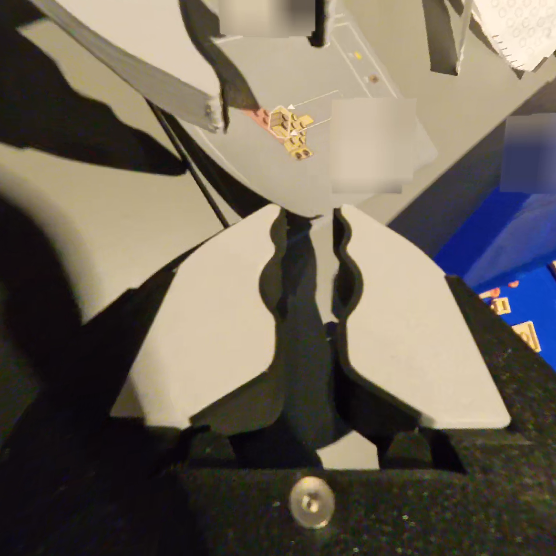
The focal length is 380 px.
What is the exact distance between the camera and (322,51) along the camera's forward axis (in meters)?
0.185

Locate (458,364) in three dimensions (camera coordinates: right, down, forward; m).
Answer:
(0.035, 0.016, 0.072)

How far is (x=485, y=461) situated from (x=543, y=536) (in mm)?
12

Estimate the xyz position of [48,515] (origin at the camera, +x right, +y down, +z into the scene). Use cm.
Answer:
(-3.0, 3.1, 5.8)

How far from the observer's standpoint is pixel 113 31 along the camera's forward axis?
0.252 ft

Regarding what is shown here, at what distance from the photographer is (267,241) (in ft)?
0.347

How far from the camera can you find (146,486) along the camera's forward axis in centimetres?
5.6

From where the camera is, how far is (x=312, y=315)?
0.160m

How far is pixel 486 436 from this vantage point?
0.204ft

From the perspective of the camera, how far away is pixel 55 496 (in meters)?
0.060

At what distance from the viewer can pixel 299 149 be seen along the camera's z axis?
169 mm

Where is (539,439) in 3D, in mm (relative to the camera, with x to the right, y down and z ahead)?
(42, 25, 61)

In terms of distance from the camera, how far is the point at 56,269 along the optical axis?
13.2 cm
